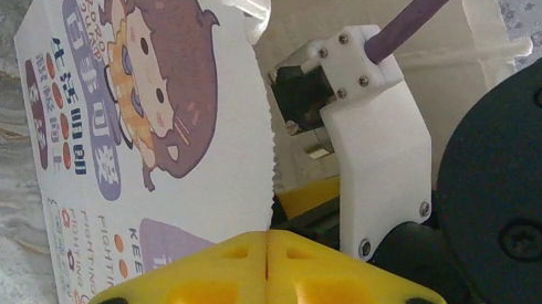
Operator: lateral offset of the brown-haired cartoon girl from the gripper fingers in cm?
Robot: 3.3 left
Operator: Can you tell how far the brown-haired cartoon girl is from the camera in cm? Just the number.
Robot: 13.3
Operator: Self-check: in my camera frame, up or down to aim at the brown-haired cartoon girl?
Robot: up
